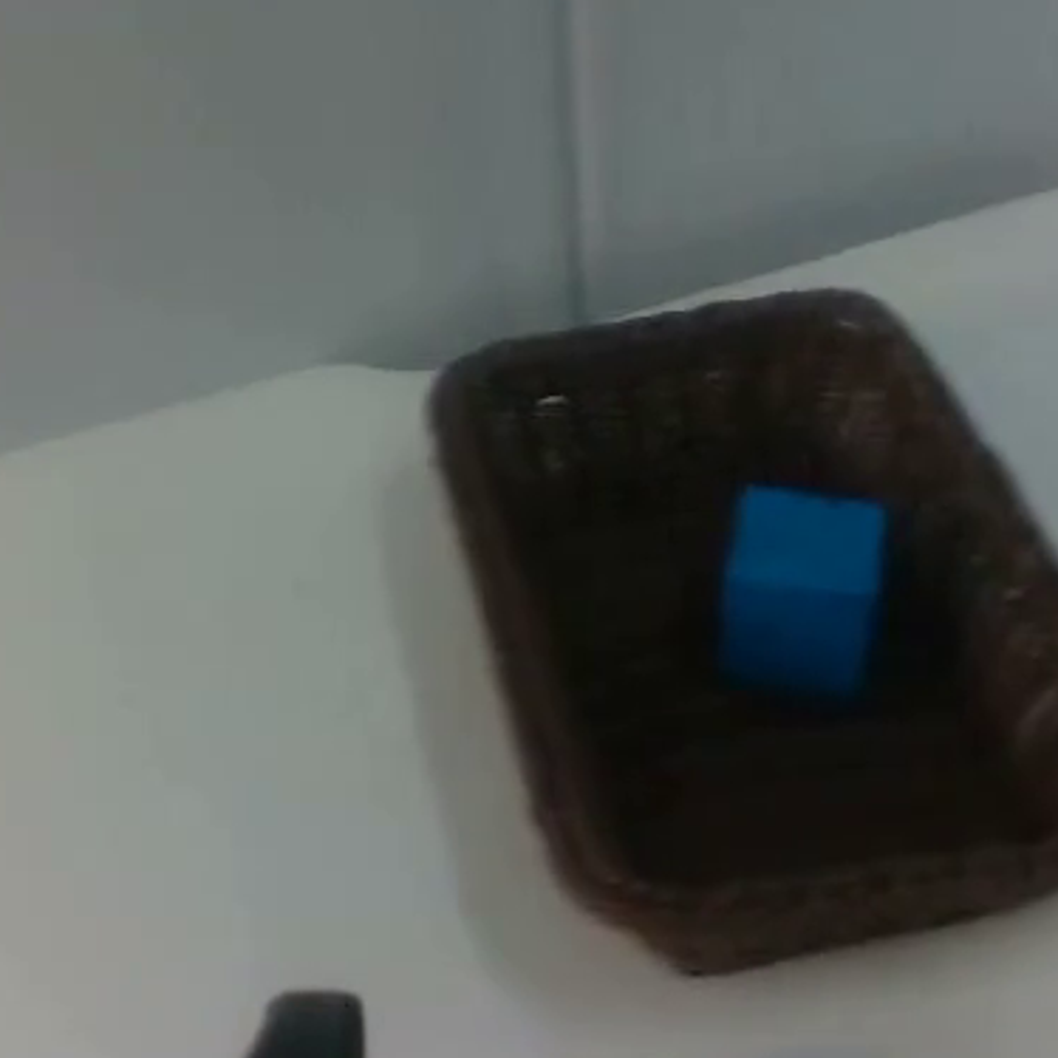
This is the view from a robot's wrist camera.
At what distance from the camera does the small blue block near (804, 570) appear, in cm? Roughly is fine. 59 cm
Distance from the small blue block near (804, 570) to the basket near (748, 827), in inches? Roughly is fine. 4 in
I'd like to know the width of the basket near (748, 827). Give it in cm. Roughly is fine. 19 cm
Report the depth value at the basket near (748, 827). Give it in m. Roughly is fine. 0.59 m
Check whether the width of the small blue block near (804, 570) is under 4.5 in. yes
